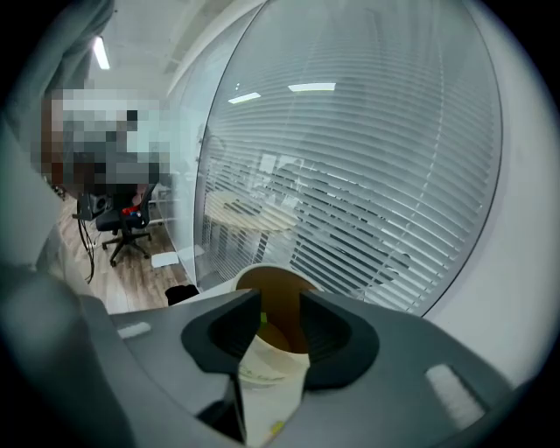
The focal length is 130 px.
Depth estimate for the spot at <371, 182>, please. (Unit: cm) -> Approx. 26.3 cm.
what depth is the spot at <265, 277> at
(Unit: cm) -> Approx. 25.3 cm.
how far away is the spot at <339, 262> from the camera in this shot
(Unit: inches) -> Approx. 13.0 in.
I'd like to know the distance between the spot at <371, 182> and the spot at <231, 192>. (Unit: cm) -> Approx. 50.1 cm.
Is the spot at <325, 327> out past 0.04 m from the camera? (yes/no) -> Yes.
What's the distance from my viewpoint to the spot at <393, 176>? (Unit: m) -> Approx. 0.233 m.
